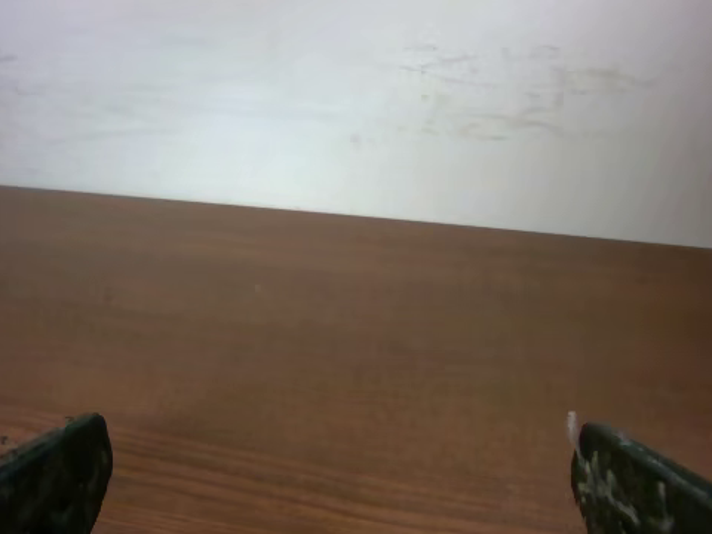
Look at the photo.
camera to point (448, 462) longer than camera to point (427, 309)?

no

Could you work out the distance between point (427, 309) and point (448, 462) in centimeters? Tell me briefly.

They're about 17.1 cm apart.

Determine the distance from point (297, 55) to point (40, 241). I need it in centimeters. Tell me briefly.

~36.3 cm

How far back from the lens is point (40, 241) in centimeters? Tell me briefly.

Roughly 53.7 cm from the viewpoint.

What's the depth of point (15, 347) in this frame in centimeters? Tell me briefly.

Approximately 37.4 cm.

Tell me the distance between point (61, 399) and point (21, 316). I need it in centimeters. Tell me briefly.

Roughly 12.8 cm in a straight line.

